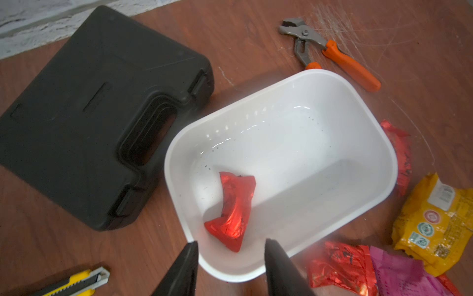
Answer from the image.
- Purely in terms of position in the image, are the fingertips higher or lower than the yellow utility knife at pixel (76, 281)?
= higher
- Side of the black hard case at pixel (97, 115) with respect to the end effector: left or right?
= left
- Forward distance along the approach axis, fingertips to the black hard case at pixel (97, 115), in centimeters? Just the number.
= 13.6
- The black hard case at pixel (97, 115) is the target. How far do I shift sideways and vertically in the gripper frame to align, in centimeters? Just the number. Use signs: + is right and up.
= (-16.6, 3.4)
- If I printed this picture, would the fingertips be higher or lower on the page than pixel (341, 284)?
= higher
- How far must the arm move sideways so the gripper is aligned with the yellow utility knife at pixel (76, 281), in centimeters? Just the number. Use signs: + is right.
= -19.8
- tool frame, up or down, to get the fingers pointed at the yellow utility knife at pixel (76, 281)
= down
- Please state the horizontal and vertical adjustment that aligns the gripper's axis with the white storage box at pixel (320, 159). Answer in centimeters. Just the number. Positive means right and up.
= (13.2, -3.5)
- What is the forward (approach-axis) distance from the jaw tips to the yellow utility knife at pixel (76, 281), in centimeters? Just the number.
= 5.4
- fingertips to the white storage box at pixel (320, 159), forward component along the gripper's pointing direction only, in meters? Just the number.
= 0.156
